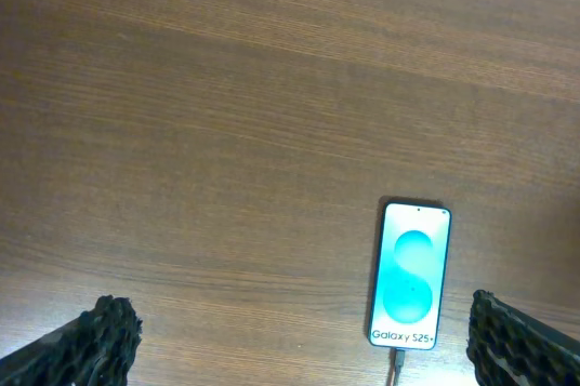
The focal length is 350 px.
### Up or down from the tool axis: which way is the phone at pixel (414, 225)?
down

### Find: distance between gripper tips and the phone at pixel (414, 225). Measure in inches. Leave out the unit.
12.2

